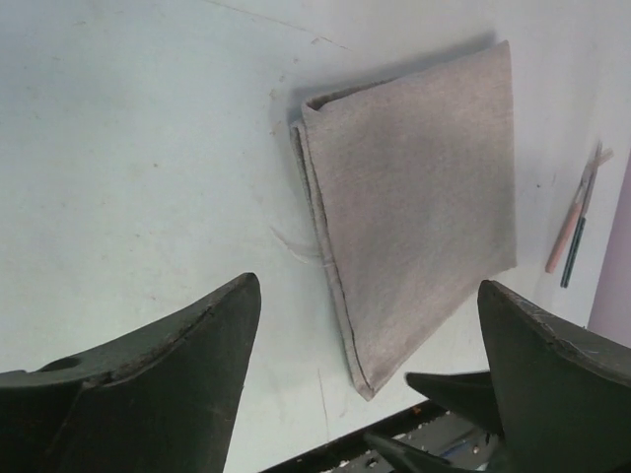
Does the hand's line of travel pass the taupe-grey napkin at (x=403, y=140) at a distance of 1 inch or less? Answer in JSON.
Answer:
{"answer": false}
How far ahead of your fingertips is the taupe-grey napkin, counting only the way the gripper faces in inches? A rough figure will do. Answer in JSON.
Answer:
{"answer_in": 8}
